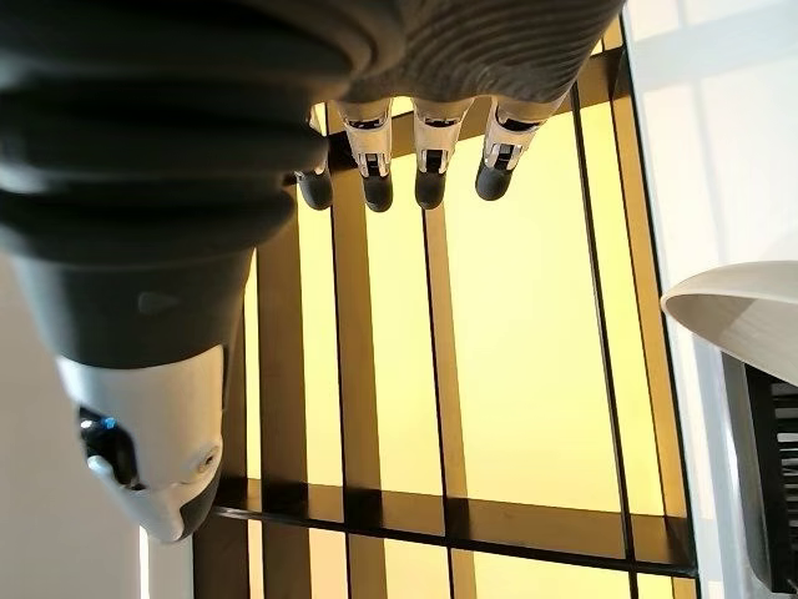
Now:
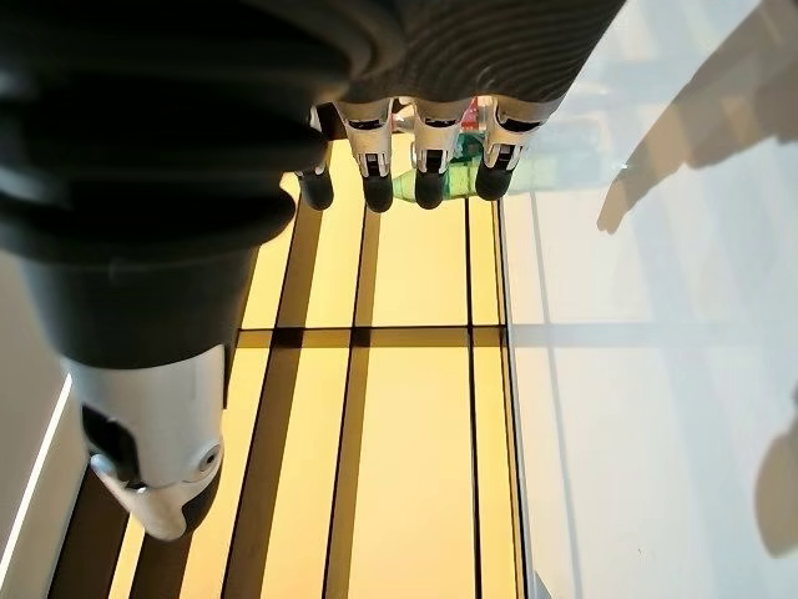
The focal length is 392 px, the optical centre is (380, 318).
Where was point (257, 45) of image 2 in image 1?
on the gripper
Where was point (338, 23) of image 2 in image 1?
on the gripper
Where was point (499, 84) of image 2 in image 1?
on the gripper
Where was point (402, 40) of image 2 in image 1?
on the gripper
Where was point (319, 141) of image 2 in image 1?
on the gripper
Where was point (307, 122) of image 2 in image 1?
on the gripper
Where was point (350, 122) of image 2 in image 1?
on the gripper
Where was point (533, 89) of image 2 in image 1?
on the gripper
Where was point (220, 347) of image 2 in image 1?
on the gripper
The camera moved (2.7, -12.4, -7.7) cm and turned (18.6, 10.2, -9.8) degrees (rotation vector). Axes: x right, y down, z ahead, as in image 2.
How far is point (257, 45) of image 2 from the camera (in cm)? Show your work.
Match in image 1: it moves with the camera, so can't triangulate
Depth by eye ≈ 5.0 cm
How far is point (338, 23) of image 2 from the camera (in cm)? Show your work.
Match in image 1: it moves with the camera, so can't triangulate
Depth by eye ≈ 5.3 cm
